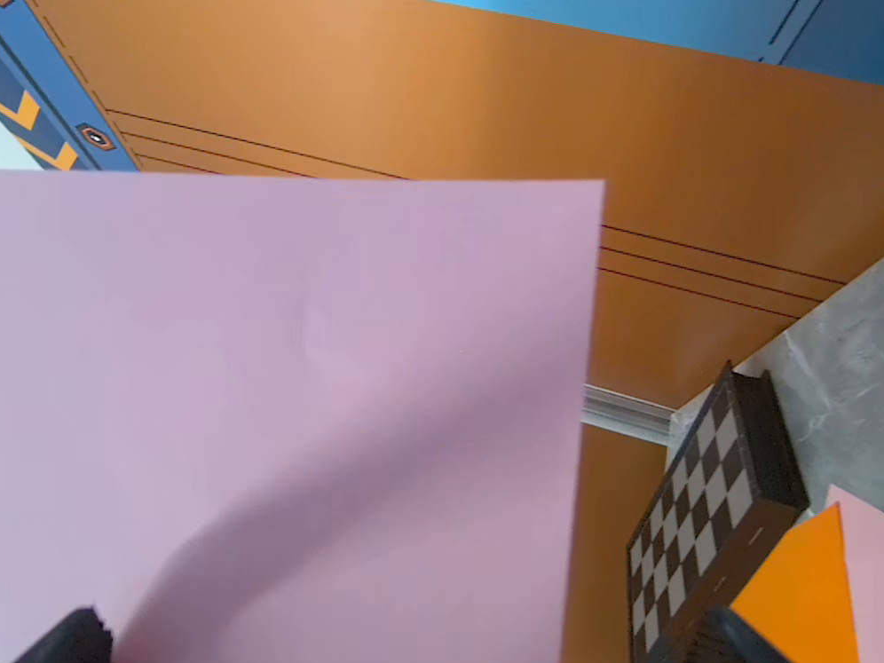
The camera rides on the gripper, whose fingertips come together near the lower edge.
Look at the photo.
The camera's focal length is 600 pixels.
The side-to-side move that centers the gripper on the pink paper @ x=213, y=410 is 3.3 cm to the left.
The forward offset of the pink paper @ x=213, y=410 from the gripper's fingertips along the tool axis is 2.2 cm.
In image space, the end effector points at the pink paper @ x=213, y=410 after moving up.
